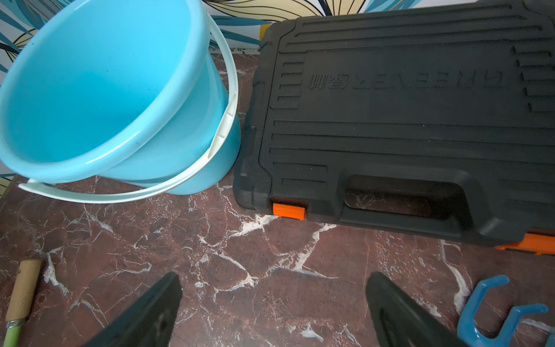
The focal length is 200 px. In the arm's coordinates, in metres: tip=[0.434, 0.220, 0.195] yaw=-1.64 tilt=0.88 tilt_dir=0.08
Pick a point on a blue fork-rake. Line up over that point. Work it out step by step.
Blue fork-rake: at (469, 334)
Spot straight below the gripper: (297, 268)
Offset right in the image ≈ 0.173 m
Offset up in the image ≈ -0.055 m
Image right, in the arm's axes = (cos(yaw), sin(yaw)) = (cos(-1.64), sin(-1.64)) = (-0.069, -0.998)
Image up, in the arm's axes = (-sin(yaw), cos(yaw)) = (0.998, -0.069)
Move = offset right * image right + offset up * image up = 0.173 * (-0.069, -0.998) + (-0.055) * (0.998, -0.069) = (-0.067, -0.169) m
Target = tip + move = (0.434, 0.220) + (-0.067, -0.169) = (0.367, 0.051) m
Distance to move = sqrt((-0.067)^2 + (-0.169)^2) = 0.182 m
Lined up before the move (within 0.02 m)? 0.182 >= 0.02, so no
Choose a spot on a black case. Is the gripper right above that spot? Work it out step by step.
Black case: at (407, 101)
Spot straight below the gripper: (297, 268)
Offset right in the image ≈ 0.134 m
Offset up in the image ≈ 0.162 m
Image right, in the arm's axes = (cos(yaw), sin(yaw)) = (cos(-1.64), sin(-1.64)) = (-0.069, -0.998)
Image up, in the arm's axes = (-sin(yaw), cos(yaw)) = (0.998, -0.069)
Move = offset right * image right + offset up * image up = 0.134 * (-0.069, -0.998) + 0.162 * (0.998, -0.069) = (0.152, -0.145) m
Target = tip + move = (0.434, 0.220) + (0.152, -0.145) = (0.586, 0.075) m
Distance to move = sqrt(0.152^2 + (-0.145)^2) = 0.210 m
Lined up (within 0.02 m)? 0.210 >= 0.02, so no
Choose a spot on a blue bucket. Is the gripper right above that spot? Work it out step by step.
Blue bucket: at (114, 101)
Spot straight below the gripper: (297, 268)
Offset right in the image ≈ -0.248 m
Offset up in the image ≈ 0.204 m
Image right, in the arm's axes = (cos(yaw), sin(yaw)) = (cos(-1.64), sin(-1.64)) = (-0.069, -0.998)
Image up, in the arm's axes = (-sin(yaw), cos(yaw)) = (0.998, -0.069)
Move = offset right * image right + offset up * image up = -0.248 * (-0.069, -0.998) + 0.204 * (0.998, -0.069) = (0.221, 0.233) m
Target = tip + move = (0.434, 0.220) + (0.221, 0.233) = (0.655, 0.453) m
Distance to move = sqrt(0.221^2 + 0.233^2) = 0.321 m
Lined up (within 0.02 m)? 0.321 >= 0.02, so no
